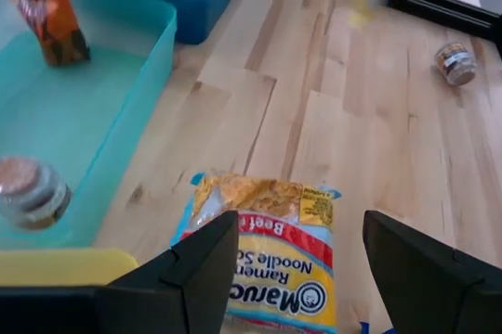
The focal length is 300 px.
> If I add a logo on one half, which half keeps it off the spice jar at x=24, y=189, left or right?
right
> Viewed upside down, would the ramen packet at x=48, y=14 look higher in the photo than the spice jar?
no
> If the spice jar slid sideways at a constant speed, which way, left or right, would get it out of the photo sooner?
left
